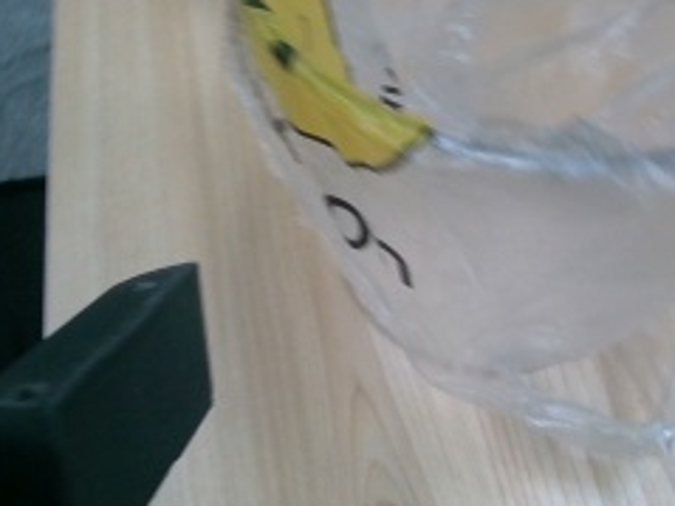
Q1. Would you say point [69, 366] sits under 4.7 centimetres away from the camera?
A1. no

Q2. i need the depth for point [179, 94]
(Unit: cm) Roughly is fine. Say it as you would aloud.
A2. thirty-six centimetres

Q3. Distance of point [153, 380] from the lens, in cm? Roughly is fine. Say it as you would aloud.
A3. eight centimetres

Q4. How far would I have to move to get from point [145, 332] to point [334, 490] in a straight line, in cm? Roughly is fine. Say it as you would aloud.
A4. eighteen centimetres

Q5. Depth estimate for point [334, 490], please. (Unit: cm) Roughly is fine. Say it as you would aloud.
A5. twenty-four centimetres

